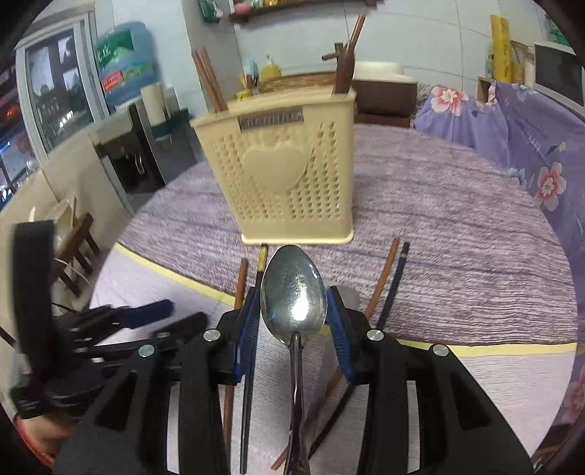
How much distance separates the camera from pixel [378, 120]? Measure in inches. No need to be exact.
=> 25in
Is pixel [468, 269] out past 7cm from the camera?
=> yes
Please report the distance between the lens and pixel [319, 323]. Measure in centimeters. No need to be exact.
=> 12cm
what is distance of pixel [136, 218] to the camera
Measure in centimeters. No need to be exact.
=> 38cm
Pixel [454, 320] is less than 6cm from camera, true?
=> no
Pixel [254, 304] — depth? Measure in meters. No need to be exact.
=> 0.11m
